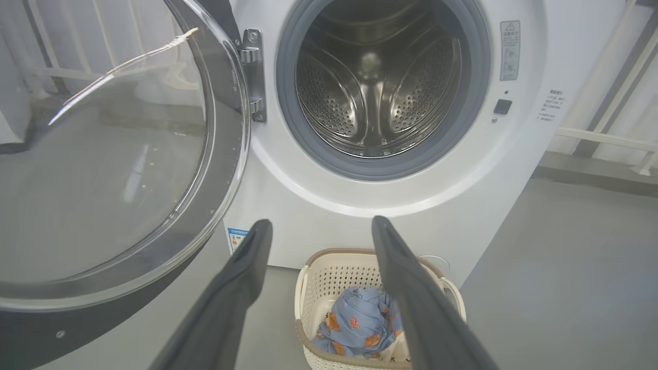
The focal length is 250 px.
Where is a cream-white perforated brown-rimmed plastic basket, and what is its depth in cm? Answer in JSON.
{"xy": [339, 269], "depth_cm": 55.3}
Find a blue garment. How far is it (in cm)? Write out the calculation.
Pixel: (360, 329)
Opposite edges: (332, 307), (389, 345)
Apparent size = √((389 - 332)² + (345 - 307)²) = 69 px
Real size ≈ 12.2 cm
Distance from the camera = focal length × real size / apparent size = 250 × 12.2 / 69 = 44.2 cm
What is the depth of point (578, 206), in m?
0.992
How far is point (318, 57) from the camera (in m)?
0.604
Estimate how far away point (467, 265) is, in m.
0.557
